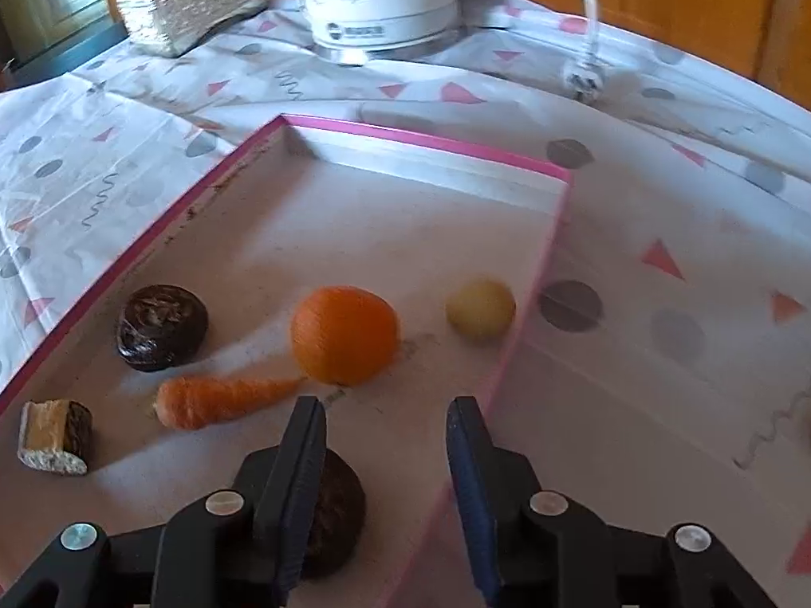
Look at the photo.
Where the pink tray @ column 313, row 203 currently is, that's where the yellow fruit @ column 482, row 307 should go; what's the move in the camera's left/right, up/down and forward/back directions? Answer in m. Left by 0.081 m; up by 0.055 m; forward by 0.077 m
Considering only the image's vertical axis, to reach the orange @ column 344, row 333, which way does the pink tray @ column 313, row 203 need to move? Down
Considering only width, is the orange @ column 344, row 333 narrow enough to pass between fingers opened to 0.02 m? No
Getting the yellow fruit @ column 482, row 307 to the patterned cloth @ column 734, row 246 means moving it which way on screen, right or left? Right
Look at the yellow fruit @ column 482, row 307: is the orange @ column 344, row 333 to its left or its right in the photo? Left
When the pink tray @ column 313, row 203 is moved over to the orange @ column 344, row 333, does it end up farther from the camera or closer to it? Closer
